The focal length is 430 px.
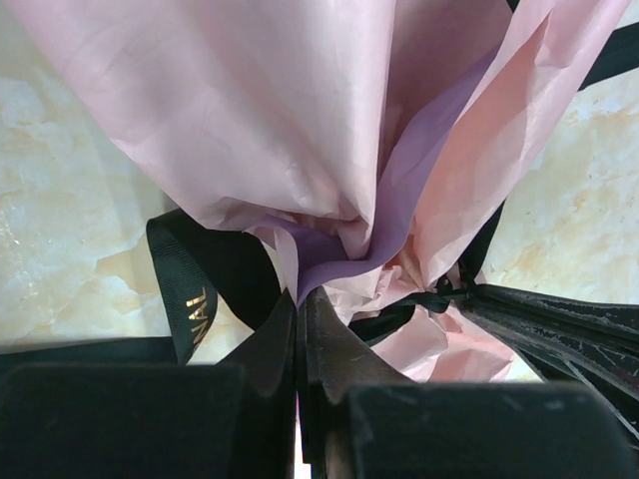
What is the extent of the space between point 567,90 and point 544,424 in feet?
0.43

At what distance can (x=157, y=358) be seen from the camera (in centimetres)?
21.3

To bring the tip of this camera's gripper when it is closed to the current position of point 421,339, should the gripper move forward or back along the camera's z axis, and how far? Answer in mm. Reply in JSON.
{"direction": "forward", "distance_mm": 28}

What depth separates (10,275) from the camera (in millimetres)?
172

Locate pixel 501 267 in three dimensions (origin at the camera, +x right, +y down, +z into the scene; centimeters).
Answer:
(11.6, 1.8, 27.8)

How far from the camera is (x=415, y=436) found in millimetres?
31

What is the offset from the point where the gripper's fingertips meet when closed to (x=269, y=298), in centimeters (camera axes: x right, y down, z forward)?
(-1.8, 0.8, 5.0)

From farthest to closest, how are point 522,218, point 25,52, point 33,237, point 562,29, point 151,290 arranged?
point 522,218 → point 151,290 → point 33,237 → point 25,52 → point 562,29

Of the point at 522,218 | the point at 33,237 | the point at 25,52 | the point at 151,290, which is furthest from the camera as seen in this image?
the point at 522,218

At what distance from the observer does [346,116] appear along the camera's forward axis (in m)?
0.12

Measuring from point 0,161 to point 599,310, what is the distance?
222 mm

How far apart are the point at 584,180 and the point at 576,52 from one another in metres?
0.17

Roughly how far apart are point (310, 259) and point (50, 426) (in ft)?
0.37

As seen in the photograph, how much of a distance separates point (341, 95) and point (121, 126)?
80mm

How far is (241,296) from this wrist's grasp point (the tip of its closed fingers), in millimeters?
53

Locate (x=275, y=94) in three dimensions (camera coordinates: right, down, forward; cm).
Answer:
(-1.3, -4.3, 12.8)

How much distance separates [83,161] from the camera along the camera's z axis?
16.5 cm

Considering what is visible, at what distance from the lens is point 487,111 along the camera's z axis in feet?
0.45

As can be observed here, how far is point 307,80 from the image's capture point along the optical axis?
0.384ft

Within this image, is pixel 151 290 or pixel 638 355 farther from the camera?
pixel 151 290

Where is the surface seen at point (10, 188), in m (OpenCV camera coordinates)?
(-0.118, -0.020, 0.160)

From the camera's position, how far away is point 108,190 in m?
0.17

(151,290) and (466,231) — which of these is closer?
(466,231)

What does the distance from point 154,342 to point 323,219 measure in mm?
117

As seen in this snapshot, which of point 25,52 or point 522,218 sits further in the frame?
point 522,218

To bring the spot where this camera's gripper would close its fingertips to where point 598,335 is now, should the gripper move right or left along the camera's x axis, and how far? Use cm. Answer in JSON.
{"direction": "right", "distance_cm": 10.0}

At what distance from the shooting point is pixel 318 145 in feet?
0.42
